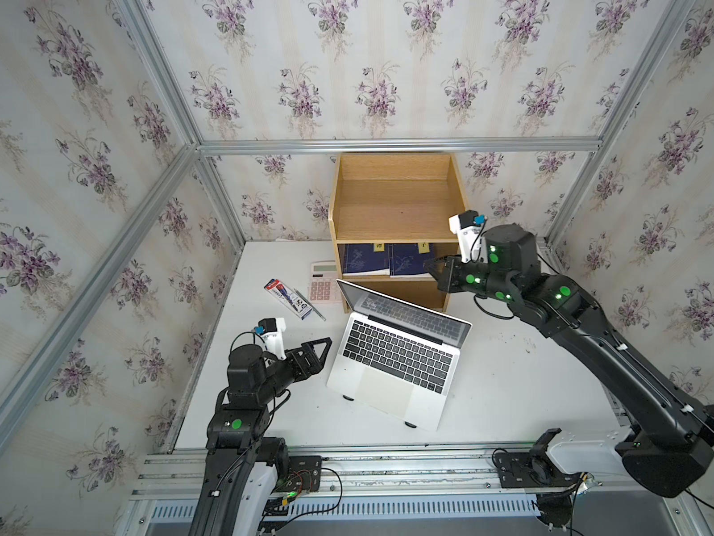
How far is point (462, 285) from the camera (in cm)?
57.3
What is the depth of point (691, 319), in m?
0.738
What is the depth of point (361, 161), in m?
0.896
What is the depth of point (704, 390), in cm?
70.5
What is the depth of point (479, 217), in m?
0.574
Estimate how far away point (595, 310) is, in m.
0.454
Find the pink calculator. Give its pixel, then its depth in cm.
(325, 286), 106.9 cm
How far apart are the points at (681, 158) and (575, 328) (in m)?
0.642
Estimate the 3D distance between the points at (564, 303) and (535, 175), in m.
0.769
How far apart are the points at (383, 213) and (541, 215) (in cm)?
68.8
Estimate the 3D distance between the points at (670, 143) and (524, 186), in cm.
39.2
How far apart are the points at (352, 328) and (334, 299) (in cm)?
19.3
